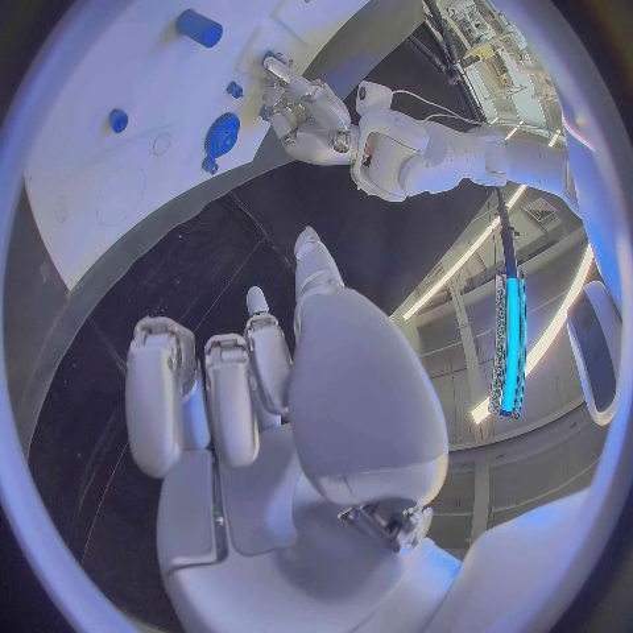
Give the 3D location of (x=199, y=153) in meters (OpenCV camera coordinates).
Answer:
(-0.160, -0.188, 0.188)

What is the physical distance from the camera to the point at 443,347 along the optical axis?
7.672ft

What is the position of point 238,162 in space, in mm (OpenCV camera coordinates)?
(-153, -256, 304)

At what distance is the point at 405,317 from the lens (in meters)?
2.476

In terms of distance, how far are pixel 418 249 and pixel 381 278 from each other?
326 mm

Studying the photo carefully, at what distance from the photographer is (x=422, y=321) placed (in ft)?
8.738

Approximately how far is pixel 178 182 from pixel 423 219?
51.17 inches

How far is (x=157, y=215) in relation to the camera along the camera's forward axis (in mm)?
195

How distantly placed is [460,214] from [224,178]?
148.2 centimetres

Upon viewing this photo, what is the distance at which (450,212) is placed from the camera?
3.151 feet

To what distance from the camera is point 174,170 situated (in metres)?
0.167

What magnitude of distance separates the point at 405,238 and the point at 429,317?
2082 mm

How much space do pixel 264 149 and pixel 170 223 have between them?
264mm

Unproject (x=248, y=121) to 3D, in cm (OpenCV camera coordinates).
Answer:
(-10.6, -26.3, 22.4)

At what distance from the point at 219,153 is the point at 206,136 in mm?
32

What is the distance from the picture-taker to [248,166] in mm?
359

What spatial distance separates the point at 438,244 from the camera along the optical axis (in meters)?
1.083

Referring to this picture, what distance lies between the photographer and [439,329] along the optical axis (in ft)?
8.132
